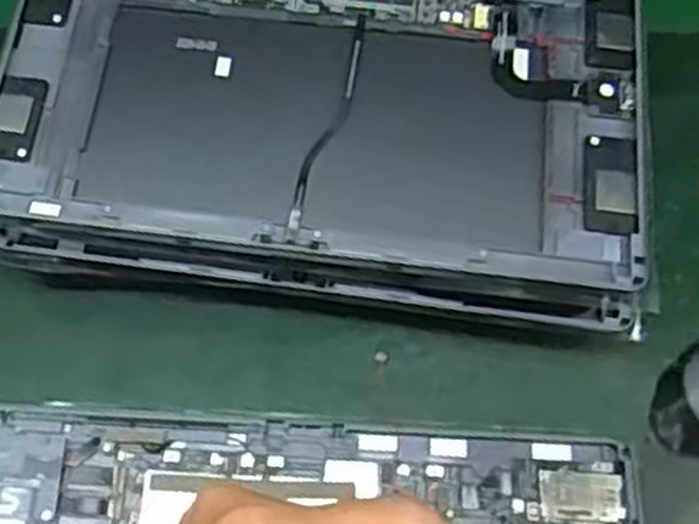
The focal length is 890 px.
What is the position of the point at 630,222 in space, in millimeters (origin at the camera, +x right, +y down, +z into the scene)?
(102, -15, 337)

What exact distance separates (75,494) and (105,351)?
0.07m

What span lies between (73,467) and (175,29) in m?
0.18

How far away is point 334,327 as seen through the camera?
0.37 m

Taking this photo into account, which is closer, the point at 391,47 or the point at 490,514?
the point at 490,514

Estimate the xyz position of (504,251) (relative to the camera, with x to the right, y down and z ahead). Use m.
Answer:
(0.057, -0.004, 0.335)

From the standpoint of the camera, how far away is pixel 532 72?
363 mm

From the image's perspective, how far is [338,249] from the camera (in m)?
0.33

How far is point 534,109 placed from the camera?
35.8 cm

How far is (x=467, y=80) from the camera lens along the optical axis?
1.192ft

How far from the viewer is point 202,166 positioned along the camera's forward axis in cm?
34.3

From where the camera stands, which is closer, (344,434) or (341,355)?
(344,434)

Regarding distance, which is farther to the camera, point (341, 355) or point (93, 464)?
point (341, 355)

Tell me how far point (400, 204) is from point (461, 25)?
0.277 ft

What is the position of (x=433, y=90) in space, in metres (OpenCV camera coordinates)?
(0.033, -0.069, 0.361)

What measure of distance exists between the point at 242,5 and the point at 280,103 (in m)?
0.05

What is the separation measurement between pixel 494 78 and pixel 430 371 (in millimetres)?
122

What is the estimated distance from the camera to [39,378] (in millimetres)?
362

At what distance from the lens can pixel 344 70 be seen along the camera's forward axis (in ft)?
1.18

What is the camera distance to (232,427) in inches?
12.92

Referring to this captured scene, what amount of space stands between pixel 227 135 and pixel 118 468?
13.5cm
